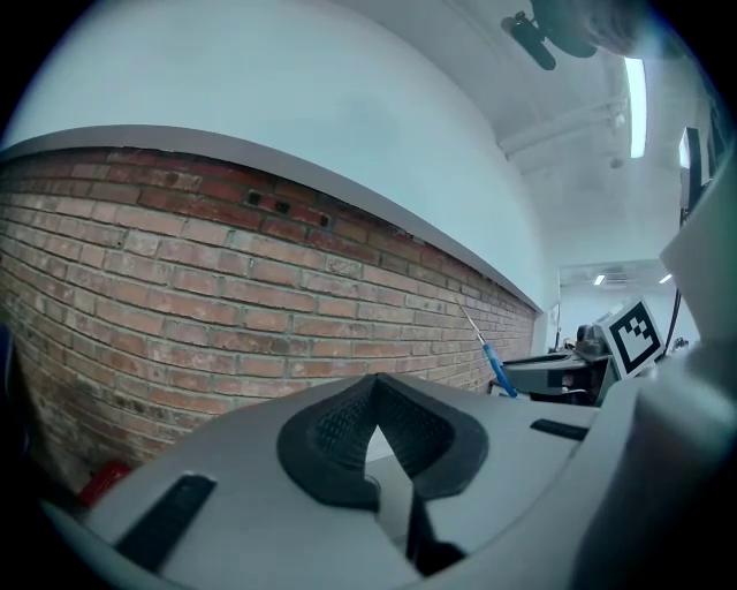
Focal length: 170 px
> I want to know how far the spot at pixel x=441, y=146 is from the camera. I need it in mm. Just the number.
572
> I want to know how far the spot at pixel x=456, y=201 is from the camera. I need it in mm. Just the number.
589
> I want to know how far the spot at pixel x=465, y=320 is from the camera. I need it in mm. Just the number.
852
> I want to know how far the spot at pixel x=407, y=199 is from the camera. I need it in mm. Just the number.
449
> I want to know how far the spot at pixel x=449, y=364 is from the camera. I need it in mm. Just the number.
772
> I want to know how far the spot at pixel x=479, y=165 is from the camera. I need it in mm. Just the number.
772
